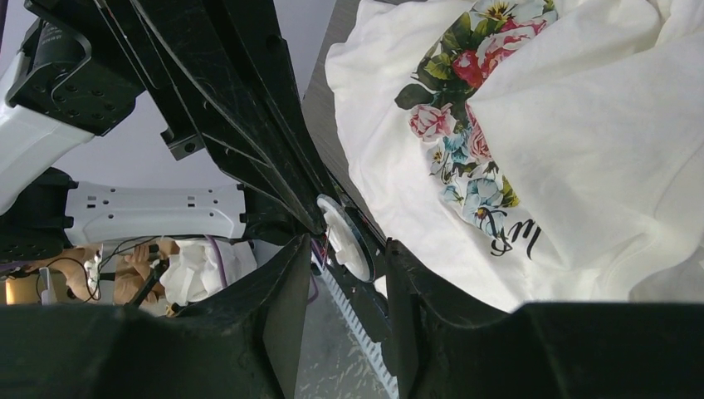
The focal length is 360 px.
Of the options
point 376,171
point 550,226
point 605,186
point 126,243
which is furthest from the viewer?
point 126,243

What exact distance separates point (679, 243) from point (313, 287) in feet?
1.642

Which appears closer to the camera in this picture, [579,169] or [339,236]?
[339,236]

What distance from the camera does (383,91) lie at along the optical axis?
19.36 inches

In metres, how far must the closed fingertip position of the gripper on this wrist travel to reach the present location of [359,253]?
0.008

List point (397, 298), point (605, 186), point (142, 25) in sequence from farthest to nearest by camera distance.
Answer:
point (605, 186) > point (142, 25) > point (397, 298)

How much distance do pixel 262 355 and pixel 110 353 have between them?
0.037 m

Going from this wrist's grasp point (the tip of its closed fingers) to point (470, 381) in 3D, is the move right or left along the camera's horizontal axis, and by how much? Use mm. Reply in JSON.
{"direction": "right", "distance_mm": 19}

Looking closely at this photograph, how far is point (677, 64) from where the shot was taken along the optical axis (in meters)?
0.183

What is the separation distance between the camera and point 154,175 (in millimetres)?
721

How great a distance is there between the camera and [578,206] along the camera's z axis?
0.221m

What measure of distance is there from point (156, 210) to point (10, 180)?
0.470 feet

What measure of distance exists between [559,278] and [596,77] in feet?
0.494

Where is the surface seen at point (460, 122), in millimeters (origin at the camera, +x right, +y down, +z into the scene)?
(112, -82, 378)

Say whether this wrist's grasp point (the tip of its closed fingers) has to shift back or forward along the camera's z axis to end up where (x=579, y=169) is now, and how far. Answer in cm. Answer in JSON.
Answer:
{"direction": "forward", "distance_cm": 5.5}

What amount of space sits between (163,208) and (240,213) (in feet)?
0.300

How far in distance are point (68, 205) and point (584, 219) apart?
1.613ft

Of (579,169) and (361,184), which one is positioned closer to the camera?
(579,169)

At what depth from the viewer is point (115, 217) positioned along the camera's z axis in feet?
1.345

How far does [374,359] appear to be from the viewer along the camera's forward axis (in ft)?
1.526

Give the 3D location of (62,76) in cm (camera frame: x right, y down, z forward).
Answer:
(-18.3, -7.8, 22.3)

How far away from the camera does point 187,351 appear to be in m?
0.043

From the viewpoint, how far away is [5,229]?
1.153 ft

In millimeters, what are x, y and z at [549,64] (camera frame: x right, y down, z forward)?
(114, -80, 209)

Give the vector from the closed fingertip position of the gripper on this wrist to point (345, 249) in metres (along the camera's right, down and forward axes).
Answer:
(-0.001, 0.005, 0.009)

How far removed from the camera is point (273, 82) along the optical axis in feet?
0.506

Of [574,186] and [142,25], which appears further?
[574,186]
